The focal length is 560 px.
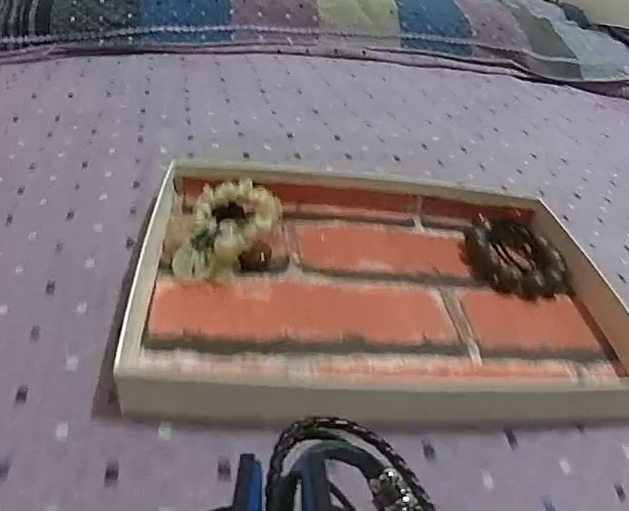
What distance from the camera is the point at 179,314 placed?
0.34m

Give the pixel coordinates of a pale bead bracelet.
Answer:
(227,236)

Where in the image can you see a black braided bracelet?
(368, 490)

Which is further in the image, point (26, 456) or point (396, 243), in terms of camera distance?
point (396, 243)

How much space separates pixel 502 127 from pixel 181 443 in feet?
2.32

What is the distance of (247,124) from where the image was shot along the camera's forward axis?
0.63 meters

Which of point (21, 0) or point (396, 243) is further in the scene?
point (21, 0)

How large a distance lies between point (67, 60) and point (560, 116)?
0.87 m

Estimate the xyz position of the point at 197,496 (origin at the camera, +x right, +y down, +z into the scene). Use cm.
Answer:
(-5.3, 10.9, 23.3)

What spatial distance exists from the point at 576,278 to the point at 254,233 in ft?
0.87

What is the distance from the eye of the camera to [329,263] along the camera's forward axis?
1.348ft

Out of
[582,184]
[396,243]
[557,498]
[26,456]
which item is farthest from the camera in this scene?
[582,184]

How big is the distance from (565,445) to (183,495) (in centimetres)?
21.4

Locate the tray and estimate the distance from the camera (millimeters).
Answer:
(386, 400), 272 millimeters

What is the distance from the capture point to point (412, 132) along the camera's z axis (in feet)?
2.23

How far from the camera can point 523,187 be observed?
0.59 meters

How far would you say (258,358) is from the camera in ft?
1.04

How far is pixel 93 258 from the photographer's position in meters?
0.38

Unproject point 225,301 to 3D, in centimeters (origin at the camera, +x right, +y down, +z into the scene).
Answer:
(-5.8, 2.9, 35.7)

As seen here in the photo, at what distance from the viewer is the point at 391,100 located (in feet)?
2.69

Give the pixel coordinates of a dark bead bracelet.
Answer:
(517, 259)
